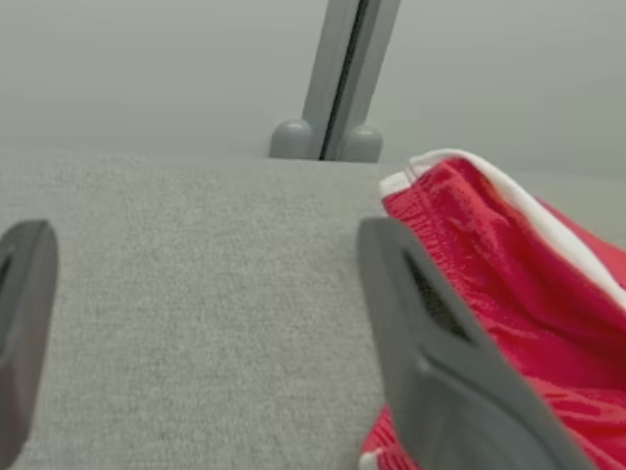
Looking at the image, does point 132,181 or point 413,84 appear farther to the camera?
point 413,84

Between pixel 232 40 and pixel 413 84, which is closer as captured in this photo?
pixel 232 40

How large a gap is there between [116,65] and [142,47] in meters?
0.030

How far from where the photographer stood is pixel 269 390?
0.820 feet

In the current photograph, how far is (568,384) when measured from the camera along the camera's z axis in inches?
10.19

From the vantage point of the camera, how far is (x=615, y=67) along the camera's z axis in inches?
31.59

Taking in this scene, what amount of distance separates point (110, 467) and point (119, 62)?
0.520 metres

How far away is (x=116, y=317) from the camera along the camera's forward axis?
26.4 centimetres

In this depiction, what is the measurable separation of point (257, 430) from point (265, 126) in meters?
0.538

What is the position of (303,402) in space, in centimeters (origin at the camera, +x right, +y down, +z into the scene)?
(-0.4, 5.4, 24.8)

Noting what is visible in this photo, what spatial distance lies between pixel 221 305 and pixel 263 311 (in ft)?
0.051

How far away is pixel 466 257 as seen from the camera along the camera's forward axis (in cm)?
28.6

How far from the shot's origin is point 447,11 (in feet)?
2.367

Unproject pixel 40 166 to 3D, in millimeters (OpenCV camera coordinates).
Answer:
(-132, -33, 355)

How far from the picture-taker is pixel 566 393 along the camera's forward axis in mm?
243

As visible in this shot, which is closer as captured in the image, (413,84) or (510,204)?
(510,204)

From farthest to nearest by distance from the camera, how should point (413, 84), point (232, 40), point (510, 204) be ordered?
point (413, 84) > point (232, 40) > point (510, 204)

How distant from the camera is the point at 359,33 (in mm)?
725

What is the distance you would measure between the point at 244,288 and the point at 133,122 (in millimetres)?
453

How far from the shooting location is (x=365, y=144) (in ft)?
2.565

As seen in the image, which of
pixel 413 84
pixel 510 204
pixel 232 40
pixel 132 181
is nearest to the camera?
pixel 510 204

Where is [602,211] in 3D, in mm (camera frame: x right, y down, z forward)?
(153, -13, 428)
